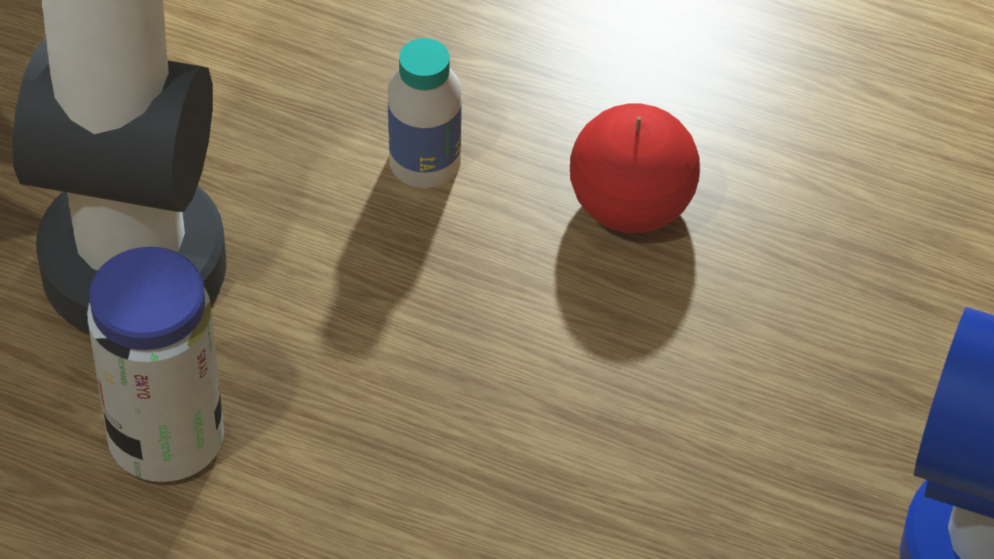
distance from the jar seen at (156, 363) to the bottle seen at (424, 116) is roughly twenty-seven centimetres
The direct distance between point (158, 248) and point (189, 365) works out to seven centimetres.
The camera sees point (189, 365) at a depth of one hundred fifty-eight centimetres.
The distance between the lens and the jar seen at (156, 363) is one hundred fifty-six centimetres.
